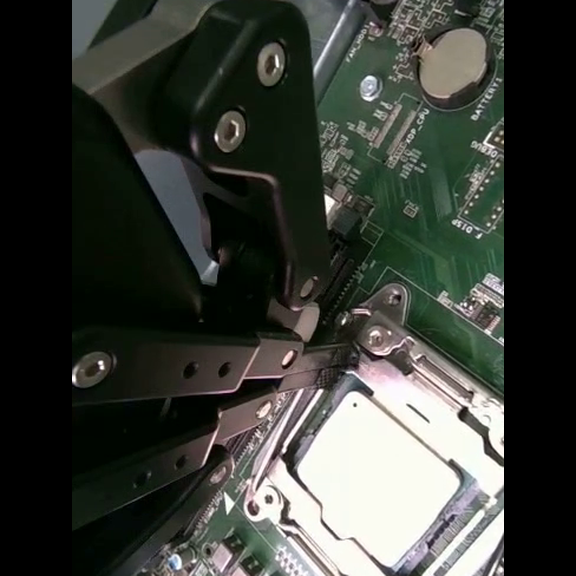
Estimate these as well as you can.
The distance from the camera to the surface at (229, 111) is 7.4 cm.
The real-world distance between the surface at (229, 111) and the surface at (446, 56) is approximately 9.4 cm.
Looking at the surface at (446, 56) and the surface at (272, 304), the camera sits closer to the surface at (272, 304).
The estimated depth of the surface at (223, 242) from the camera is 11.3 cm.
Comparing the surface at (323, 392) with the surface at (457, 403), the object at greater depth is the surface at (323, 392).
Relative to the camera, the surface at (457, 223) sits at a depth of 13.9 cm.
